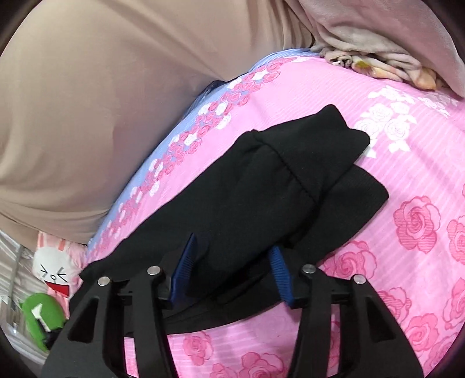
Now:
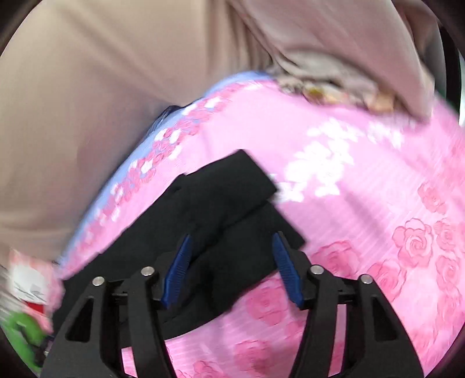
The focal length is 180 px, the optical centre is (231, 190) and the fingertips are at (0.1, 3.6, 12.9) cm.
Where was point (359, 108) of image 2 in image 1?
[406, 82]
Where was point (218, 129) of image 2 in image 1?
[270, 97]
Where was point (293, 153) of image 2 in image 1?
[359, 114]
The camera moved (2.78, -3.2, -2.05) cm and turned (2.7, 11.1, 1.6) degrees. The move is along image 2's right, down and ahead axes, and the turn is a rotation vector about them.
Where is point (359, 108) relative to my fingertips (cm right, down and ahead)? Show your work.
In image 1: (406, 82)
Lens distortion: too large to triangulate
Depth ≈ 19.2 cm
Right of the camera ≈ 18.6 cm
Down from the camera ≈ -12.0 cm
From the fingertips = (right, down, depth) − fingertips = (18.6, -12.0, 19.2) − (0.1, 3.6, 12.9) = (18.5, -15.6, 6.3) cm
Between the fingers? no
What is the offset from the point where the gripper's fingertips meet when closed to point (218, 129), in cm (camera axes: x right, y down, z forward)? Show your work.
In image 1: (270, 97)
Lens distortion: too large to triangulate
Depth ≈ 26.0 cm
Right of the camera ≈ -2.0 cm
Down from the camera ≈ -9.2 cm
From the fingertips = (right, down, depth) − fingertips = (-2.0, -9.2, 26.0) − (0.1, 3.6, 12.9) = (-2.1, -12.8, 13.1) cm
Between the fingers? no
